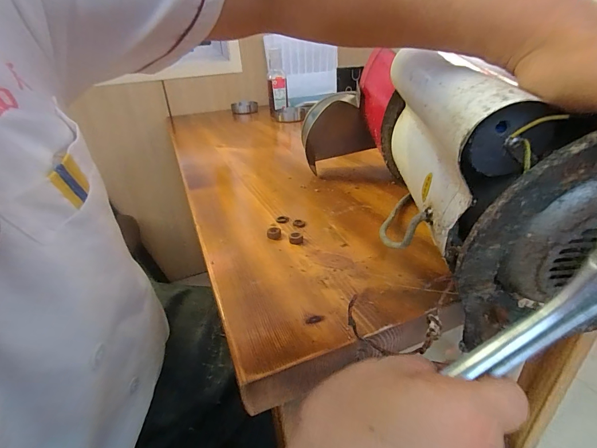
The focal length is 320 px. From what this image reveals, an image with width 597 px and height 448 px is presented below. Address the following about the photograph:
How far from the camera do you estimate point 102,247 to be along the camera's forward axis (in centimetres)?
24.8

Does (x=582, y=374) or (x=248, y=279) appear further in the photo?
(x=582, y=374)

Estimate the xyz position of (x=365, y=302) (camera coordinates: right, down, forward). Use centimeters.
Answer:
(6.2, 7.2, 29.4)

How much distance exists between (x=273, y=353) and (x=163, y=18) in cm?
28.1

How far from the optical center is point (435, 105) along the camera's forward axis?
0.248m

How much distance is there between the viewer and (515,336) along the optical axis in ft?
0.569

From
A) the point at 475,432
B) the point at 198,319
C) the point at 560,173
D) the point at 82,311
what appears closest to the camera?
the point at 475,432

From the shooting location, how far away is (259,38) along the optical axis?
4.103ft

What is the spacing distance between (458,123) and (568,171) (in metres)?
0.067

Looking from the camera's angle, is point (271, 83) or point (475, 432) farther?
point (271, 83)

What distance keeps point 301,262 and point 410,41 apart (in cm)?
22.9

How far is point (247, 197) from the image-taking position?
522 millimetres

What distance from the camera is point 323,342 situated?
257 mm

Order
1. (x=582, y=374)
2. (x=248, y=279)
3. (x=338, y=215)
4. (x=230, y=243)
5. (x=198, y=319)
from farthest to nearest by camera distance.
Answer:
1. (x=582, y=374)
2. (x=198, y=319)
3. (x=338, y=215)
4. (x=230, y=243)
5. (x=248, y=279)

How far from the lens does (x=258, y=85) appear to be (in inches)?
51.34

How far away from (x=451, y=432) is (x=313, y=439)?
0.063 meters

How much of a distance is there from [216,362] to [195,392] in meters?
0.052

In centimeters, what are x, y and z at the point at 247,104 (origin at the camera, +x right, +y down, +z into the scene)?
(-18.9, -44.4, 119.4)

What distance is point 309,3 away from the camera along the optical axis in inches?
10.53

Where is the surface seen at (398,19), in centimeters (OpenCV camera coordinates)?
(7.7, -15.7, 24.6)

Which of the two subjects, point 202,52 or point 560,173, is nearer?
point 560,173

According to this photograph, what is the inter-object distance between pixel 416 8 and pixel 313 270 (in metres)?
0.242

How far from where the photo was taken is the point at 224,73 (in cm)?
124.9
